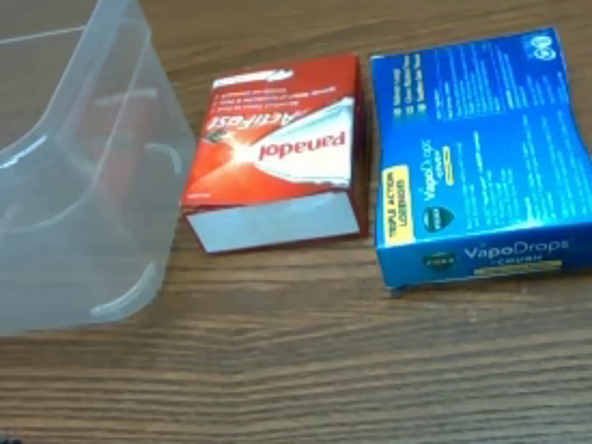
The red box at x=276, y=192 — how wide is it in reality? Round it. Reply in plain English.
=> The true width of the red box at x=276, y=192 is 0.07m.
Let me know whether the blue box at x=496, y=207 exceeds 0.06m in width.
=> yes
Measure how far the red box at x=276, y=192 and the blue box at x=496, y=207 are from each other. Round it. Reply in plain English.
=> The actual distance between the red box at x=276, y=192 and the blue box at x=496, y=207 is close to 0.09m.
